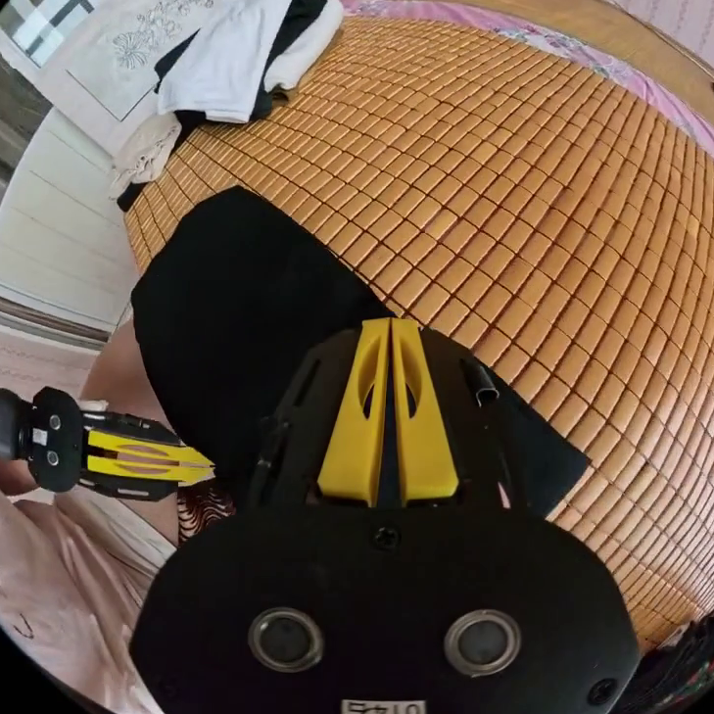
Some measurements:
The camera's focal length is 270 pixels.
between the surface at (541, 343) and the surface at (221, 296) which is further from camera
The surface at (221, 296), it's more distant.

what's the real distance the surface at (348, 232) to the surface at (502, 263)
Close to 16.7 cm.

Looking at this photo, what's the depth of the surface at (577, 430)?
Depth: 18.2 cm.

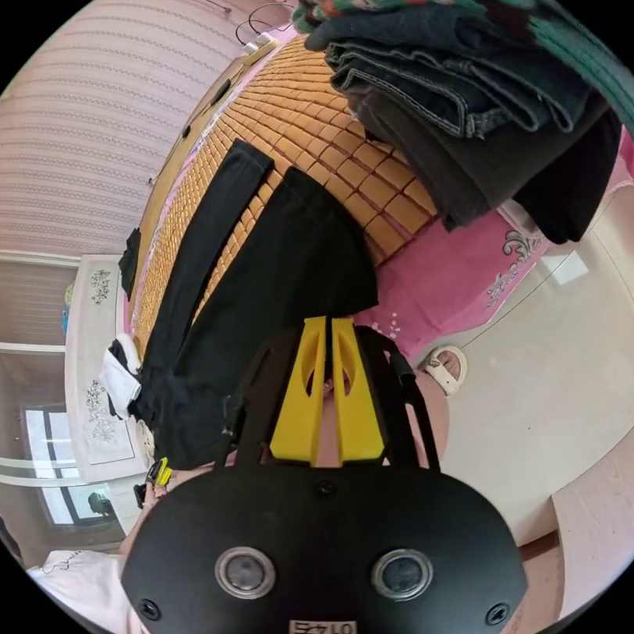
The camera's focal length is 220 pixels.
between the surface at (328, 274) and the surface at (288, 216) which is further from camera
The surface at (288, 216), it's more distant.

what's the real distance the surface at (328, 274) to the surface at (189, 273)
Close to 36.7 cm.

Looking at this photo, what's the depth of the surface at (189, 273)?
Depth: 41.9 cm.

